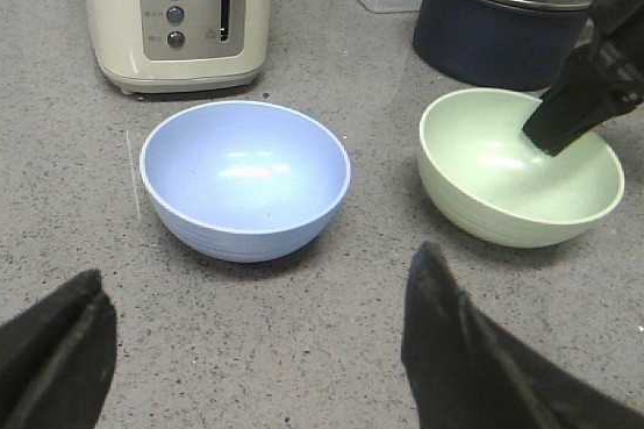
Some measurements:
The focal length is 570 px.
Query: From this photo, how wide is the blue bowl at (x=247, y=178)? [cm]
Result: around 12.5 cm
